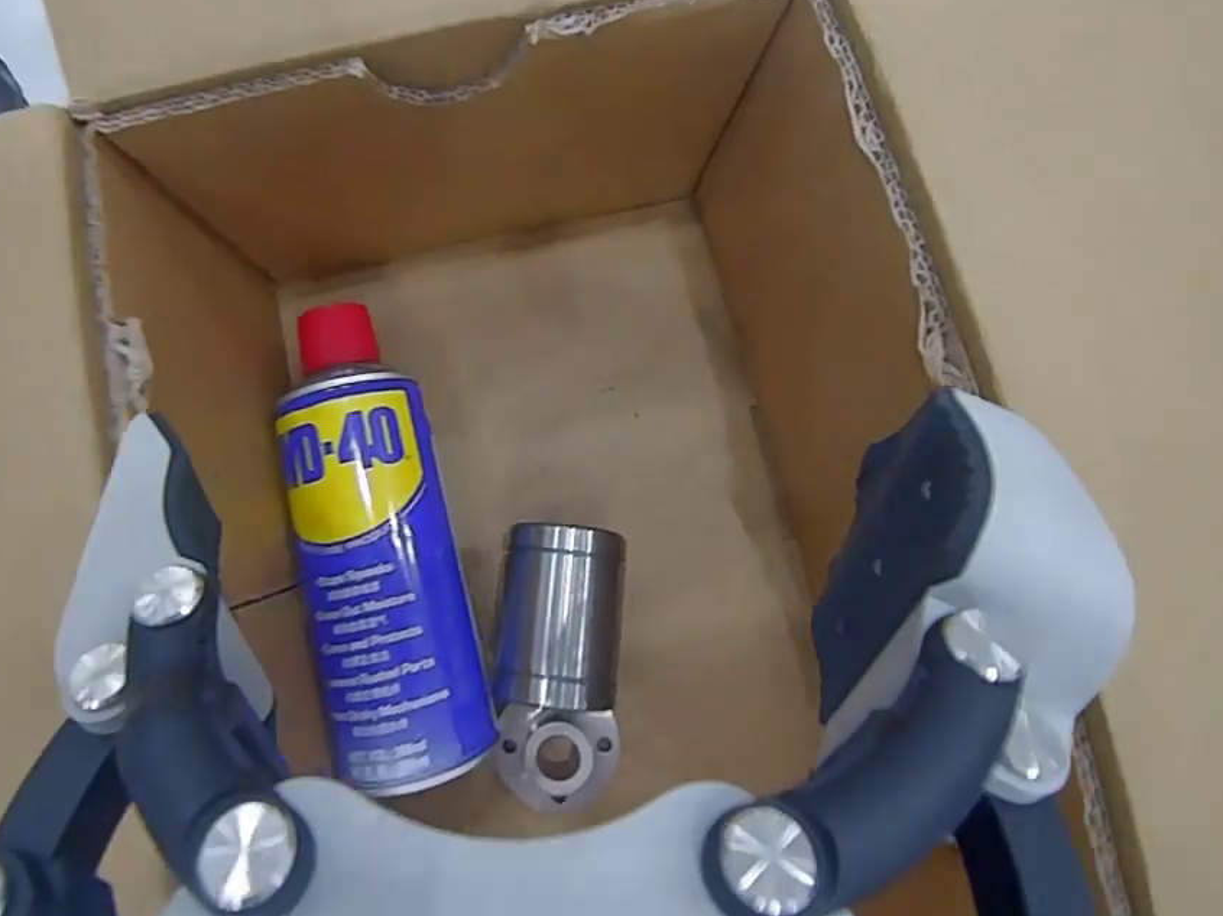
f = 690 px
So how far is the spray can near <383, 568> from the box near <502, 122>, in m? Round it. Around 0.17 m.
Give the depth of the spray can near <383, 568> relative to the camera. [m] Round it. Around 0.26 m.
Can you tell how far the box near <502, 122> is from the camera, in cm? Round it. Around 25 cm.
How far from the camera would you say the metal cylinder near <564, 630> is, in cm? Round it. Around 27 cm.
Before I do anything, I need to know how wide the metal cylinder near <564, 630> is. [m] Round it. Around 0.05 m.
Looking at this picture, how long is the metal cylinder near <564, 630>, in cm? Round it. Around 12 cm.
